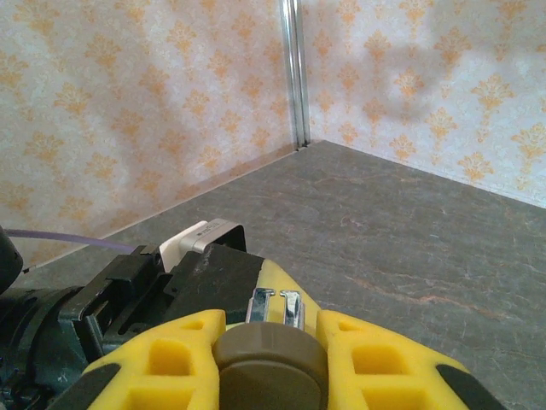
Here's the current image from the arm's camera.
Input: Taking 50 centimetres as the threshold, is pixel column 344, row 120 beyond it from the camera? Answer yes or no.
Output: Yes
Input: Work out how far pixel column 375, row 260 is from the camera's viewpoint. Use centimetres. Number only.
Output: 45.3
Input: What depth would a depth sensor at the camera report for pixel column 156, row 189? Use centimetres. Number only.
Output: 70.0
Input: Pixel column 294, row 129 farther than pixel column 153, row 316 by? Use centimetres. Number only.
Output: 72.2
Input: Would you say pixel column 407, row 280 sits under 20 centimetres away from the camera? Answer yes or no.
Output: No
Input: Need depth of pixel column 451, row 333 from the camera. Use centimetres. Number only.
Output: 34.7
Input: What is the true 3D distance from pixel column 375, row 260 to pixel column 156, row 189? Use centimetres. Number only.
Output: 47.1
